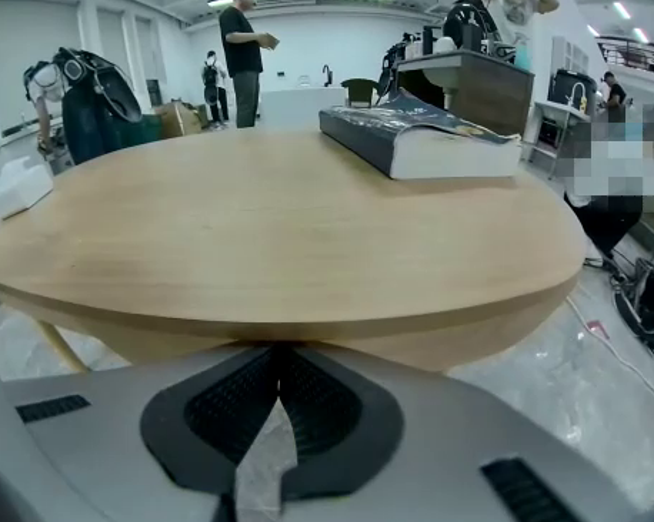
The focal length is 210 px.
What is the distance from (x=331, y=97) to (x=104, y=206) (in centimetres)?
196.4

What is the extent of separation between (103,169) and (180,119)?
139.99 inches

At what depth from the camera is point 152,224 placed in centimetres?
11.4

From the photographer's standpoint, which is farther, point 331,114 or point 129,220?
point 331,114

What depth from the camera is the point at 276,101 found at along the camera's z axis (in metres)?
1.492

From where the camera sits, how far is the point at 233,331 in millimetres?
91

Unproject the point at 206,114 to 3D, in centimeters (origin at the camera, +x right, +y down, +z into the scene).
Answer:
(-249.2, -312.2, 343.5)

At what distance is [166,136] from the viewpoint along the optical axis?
250.1 cm

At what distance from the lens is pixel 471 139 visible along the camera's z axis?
0.164 m

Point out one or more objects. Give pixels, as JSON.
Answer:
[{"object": "dark counter", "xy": [489, 93]}]

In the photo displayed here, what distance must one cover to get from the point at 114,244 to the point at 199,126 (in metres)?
4.513

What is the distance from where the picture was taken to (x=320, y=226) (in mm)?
120

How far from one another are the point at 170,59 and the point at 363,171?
5222 mm

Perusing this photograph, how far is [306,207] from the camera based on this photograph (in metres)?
0.135

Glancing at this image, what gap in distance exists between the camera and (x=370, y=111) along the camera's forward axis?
263 mm

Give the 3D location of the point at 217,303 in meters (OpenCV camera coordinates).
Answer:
(-0.042, 0.018, 0.077)

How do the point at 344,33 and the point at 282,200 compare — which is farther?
the point at 344,33

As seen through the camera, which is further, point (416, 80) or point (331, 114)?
point (416, 80)
